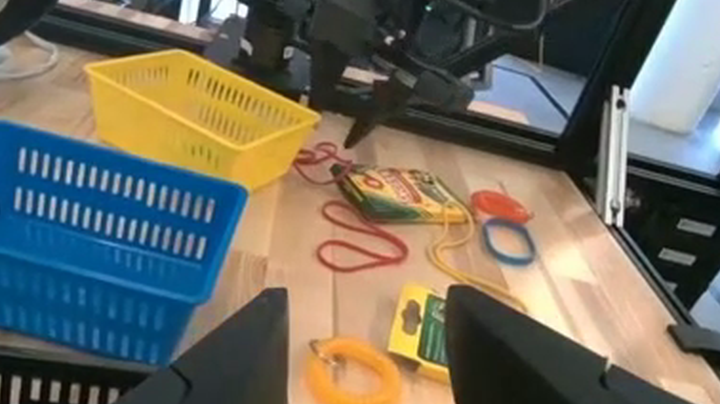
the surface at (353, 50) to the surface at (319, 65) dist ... 73 millimeters
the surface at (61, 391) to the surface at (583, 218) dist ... 519 millimeters
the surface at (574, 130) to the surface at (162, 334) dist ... 550 millimeters
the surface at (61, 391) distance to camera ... 216 millimeters
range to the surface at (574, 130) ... 695 millimeters
